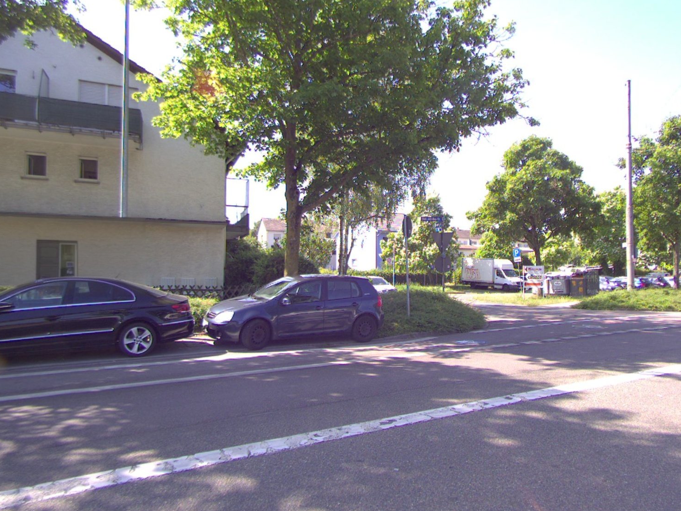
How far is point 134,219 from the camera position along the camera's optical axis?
55.7ft

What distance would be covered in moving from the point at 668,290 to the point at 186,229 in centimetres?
2207

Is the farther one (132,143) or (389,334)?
(132,143)

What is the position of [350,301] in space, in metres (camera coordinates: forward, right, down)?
(10.32, 0.23, 1.01)

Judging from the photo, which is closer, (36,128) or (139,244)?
(36,128)

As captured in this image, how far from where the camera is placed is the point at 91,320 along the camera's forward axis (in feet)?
26.5

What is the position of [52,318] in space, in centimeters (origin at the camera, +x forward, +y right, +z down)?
(778, -484, 102)

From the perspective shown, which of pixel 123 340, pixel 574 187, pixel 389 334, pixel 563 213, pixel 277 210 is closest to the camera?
pixel 123 340

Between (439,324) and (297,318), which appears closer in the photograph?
(297,318)

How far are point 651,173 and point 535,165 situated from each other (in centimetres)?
567

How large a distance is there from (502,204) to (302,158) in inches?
724

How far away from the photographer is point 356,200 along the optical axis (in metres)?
19.3

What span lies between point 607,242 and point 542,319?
53.3 metres

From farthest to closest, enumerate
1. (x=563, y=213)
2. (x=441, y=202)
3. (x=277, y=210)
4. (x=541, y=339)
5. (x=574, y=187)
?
(x=441, y=202)
(x=563, y=213)
(x=574, y=187)
(x=277, y=210)
(x=541, y=339)

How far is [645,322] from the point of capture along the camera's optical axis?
42.2ft

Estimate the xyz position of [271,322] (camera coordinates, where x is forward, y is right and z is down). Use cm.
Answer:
(959, -145, 136)

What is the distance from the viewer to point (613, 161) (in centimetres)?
2496

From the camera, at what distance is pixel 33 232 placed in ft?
53.7

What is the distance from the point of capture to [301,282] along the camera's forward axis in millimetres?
11406

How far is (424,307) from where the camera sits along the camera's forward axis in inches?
507

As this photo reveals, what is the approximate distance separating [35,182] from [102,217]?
8.53 feet

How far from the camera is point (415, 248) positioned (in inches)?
1700

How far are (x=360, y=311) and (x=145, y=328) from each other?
15.0 feet
